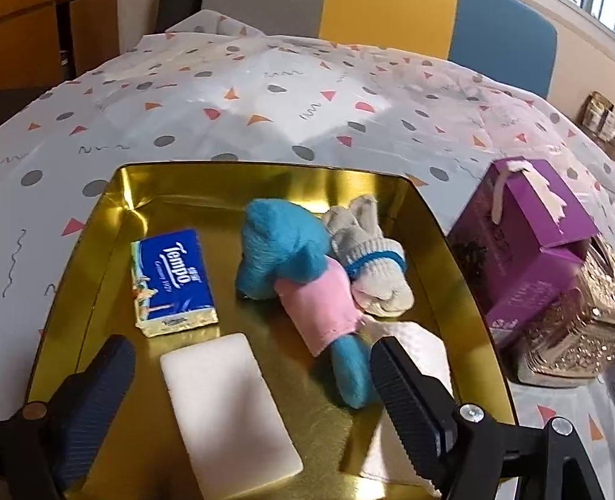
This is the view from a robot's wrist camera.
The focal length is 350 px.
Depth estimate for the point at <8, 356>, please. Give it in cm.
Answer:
Roughly 18.1cm
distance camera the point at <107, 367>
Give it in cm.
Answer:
Roughly 8.4cm
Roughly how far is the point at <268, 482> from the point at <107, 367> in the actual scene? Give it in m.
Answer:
Roughly 0.127m
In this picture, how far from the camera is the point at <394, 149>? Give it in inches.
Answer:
Roughly 19.3in
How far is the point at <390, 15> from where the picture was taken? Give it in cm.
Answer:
Roughly 82.0cm
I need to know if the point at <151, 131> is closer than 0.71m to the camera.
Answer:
Yes
